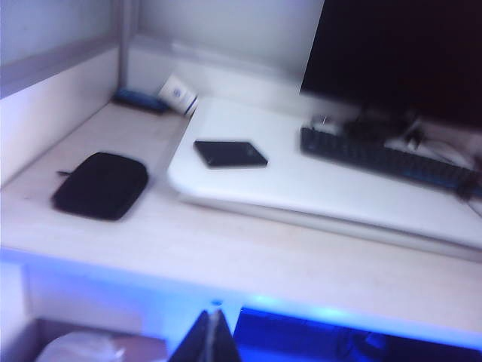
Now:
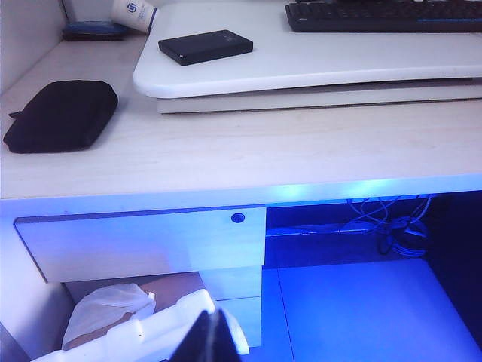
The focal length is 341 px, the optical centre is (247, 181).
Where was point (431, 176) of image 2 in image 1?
[384, 318]
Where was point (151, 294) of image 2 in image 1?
[118, 352]
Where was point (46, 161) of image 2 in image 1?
[79, 224]
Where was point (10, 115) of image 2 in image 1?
[58, 172]
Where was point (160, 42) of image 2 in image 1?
[195, 142]
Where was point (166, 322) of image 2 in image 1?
out of view
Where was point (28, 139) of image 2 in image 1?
[70, 202]
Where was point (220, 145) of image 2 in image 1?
[222, 244]
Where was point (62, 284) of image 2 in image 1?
[37, 320]
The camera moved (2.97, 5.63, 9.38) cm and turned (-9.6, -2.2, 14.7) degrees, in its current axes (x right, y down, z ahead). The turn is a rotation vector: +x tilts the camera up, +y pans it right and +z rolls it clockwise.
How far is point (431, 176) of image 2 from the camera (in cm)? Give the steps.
In image 1: (384, 318)
Lens distortion: small
With the camera's turn undone = (384, 318) rotated by (9.6, 2.2, -14.7) degrees = (416, 219)
Shift in y = 219 − 176 = 43 px
Pixels from centre = 219 − 181 = 38 px
Depth = (focal length × move down − pixels from centre × move ahead) / shift = (341 × 5.63 − 38 × 9.38) / 43 = (1919.83 − 356.44) / 43 = 1563.39 / 43 = 36.4 cm
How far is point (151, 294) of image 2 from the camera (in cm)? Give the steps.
In image 1: (118, 352)
Lens distortion: small
With the camera's turn undone = (118, 352) rotated by (9.6, 2.2, -14.7) degrees = (178, 307)
Shift in x = 178 − 151 = 27 px
Pixels from centre = 178 − 247 = -69 px
Depth = (focal length × move right − pixels from centre × move ahead) / shift = (341 × 2.97 − (-69) × 9.38) / 27 = (1012.77 − (-647.22)) / 27 = 1659.99 / 27 = 61.5 cm
